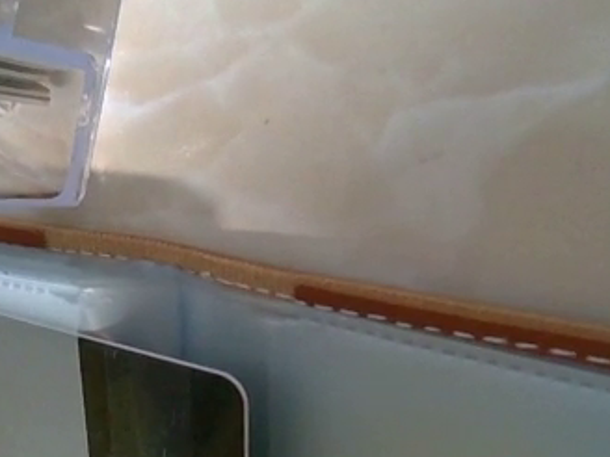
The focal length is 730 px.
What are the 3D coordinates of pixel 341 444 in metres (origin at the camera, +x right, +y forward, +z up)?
(0.004, 0.086, -0.026)

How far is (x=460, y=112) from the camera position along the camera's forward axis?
0.245 ft

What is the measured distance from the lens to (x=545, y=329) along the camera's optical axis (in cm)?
7.4

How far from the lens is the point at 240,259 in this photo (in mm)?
92

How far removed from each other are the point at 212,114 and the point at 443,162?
0.095 ft

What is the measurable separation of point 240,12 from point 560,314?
4.7cm

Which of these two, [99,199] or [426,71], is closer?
[426,71]

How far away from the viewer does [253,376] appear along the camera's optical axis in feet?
0.297

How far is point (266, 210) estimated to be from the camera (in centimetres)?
8.8

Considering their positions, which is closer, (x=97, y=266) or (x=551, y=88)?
(x=551, y=88)

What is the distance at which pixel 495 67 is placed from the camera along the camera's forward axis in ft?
0.237

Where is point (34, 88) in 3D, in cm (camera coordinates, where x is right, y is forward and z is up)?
(-3.6, 9.6, 1.9)

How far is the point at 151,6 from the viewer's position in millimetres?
90

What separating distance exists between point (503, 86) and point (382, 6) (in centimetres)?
1.5

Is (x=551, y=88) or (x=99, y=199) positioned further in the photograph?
(x=99, y=199)

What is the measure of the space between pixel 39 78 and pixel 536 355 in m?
0.069

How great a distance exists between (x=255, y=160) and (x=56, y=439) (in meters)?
0.049

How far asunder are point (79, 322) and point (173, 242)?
16mm

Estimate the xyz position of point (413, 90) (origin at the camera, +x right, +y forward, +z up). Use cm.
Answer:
(1.1, 7.7, 1.4)

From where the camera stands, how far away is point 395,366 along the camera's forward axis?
0.265 ft

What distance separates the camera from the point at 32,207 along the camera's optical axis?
109 mm
